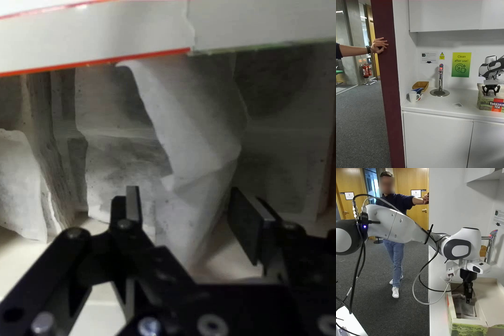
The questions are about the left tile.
The folded pale paper sachet at (197, 135) — depth? No need to be exact. Reply in plain English.
=> Depth: 14 cm.
The surface at (226, 17) — depth? No need to be exact. Reply in plain English.
=> Depth: 11 cm.
The surface at (293, 172) — depth? No need to be exact. Reply in plain English.
=> Depth: 20 cm.
The surface at (152, 315) — depth? No need to be exact. Reply in plain English.
=> Depth: 8 cm.
